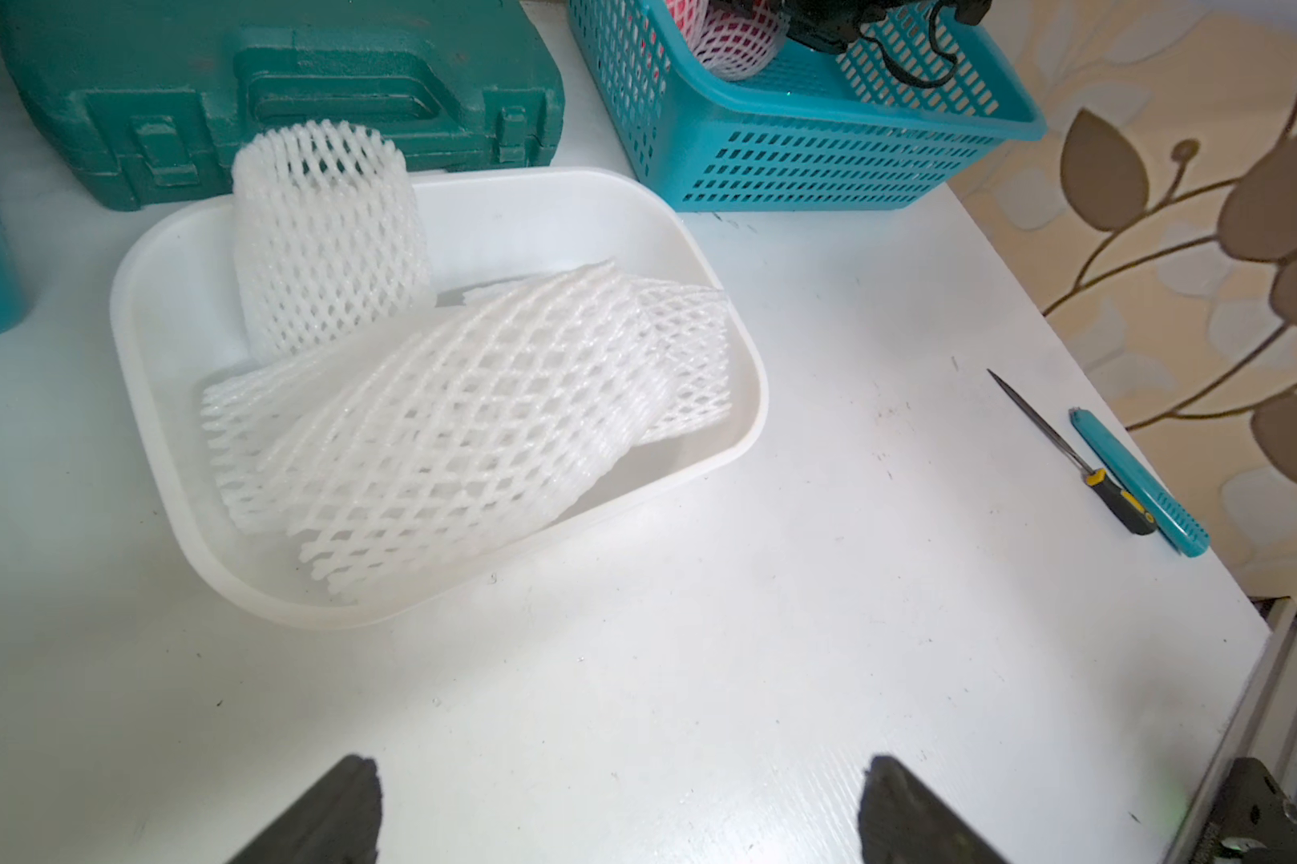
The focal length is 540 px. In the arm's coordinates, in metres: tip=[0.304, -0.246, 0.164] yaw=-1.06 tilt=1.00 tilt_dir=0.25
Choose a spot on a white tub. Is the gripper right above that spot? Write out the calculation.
White tub: pixel (537, 224)
Going straight down, the gripper lands at: (488, 779)
Gap right in the image ≈ -0.009 m (measured parallel to the ground, though from here the point appears right of the landing spot)
Gap up in the image ≈ 0.244 m
Image right, in the arm's axes = (cos(yaw), sin(yaw)) = (cos(-1.06), sin(-1.06)) = (0.489, -0.872)
Image up, in the arm's axes = (-sin(yaw), cos(yaw)) = (0.872, 0.489)
Move = gap right · image right + gap up · image up = -0.009 · (0.489, -0.872) + 0.244 · (0.872, 0.489) = (0.208, 0.127) m
Target = tip + move = (0.304, -0.246) + (0.208, 0.127) = (0.512, -0.119) m
Length of the move = √(0.208² + 0.127²) = 0.244 m
Lined up (within 0.02 m)? 0.244 ≥ 0.02, so no
